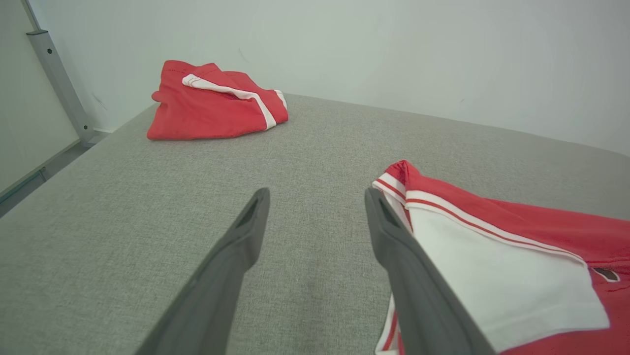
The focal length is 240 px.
**Tell me the distance between point (489,221) and point (315,278). Report lengths in metres. A rough figure will do. Leave out the unit.**
0.18

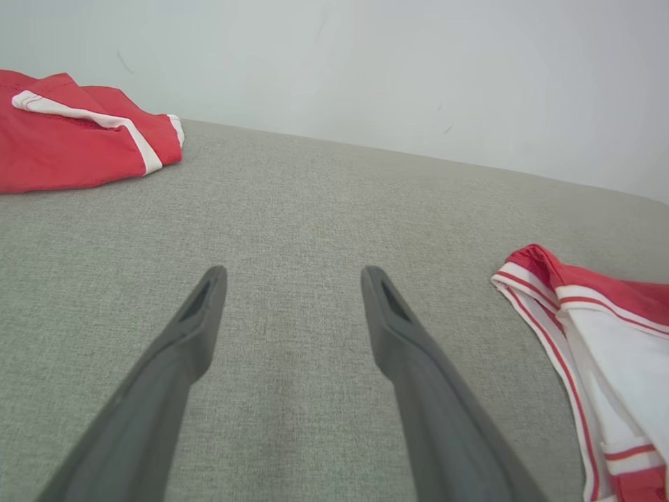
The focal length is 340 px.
**Tell me the distance between point (592,109) and point (321,249). Report lengths in metres. A rough figure will do. Leave out the unit.**
0.69

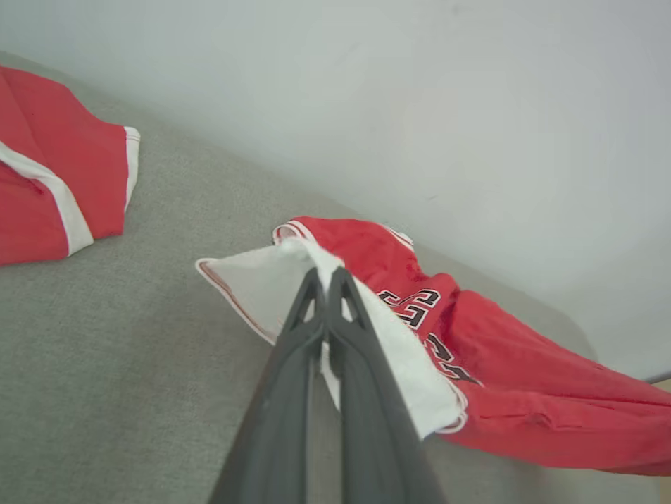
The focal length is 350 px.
**Tell me the distance between point (48,98) and point (166,344). Report lengths in metres. A rough figure will do. Leave out the unit.**
0.21

